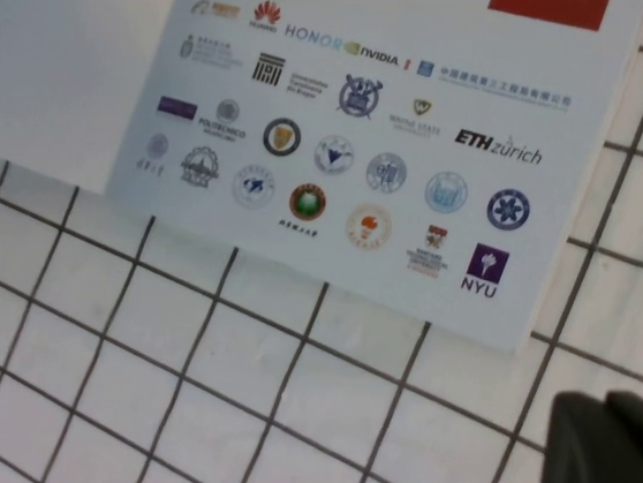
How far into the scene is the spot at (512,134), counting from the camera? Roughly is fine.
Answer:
29 cm
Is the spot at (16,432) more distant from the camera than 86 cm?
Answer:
no
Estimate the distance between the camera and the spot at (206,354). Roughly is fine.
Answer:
32 cm
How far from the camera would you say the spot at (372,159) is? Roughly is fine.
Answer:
30 cm
